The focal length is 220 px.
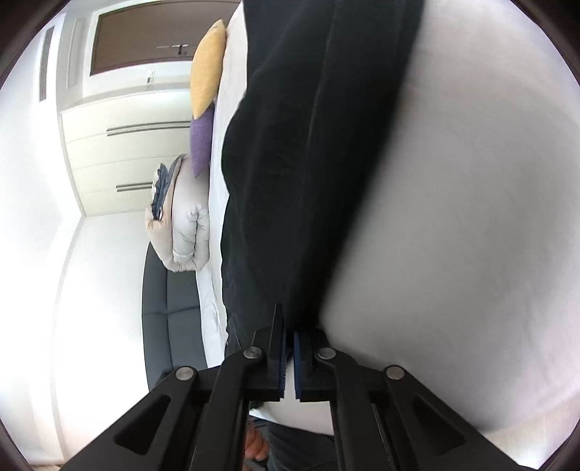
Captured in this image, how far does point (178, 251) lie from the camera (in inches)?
53.02

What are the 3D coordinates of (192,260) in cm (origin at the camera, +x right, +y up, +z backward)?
(-70.8, -7.7, -152.0)

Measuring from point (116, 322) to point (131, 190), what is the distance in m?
1.867

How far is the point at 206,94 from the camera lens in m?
0.724

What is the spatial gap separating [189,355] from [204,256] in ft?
2.761

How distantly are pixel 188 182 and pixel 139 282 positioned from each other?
59.30 inches

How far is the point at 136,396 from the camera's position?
137.0 centimetres

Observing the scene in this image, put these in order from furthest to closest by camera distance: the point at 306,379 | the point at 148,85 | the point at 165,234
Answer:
1. the point at 148,85
2. the point at 165,234
3. the point at 306,379

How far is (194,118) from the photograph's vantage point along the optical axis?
0.851 m

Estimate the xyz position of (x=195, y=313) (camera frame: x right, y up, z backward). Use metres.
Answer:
(-0.824, -0.559, -1.774)

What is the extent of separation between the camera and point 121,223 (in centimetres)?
240.8

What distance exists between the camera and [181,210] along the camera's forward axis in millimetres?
1178

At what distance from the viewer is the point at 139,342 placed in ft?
5.453

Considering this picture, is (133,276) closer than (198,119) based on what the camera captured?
No

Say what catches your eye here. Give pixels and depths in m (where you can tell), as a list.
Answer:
- dark sofa (170,308): 1.761 m
- wardrobe (120,144): 1.991 m
- dark cloth (290,163)

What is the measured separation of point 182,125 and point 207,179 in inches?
67.12

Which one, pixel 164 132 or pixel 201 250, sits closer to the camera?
pixel 201 250

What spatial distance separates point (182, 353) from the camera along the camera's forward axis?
5.032 ft
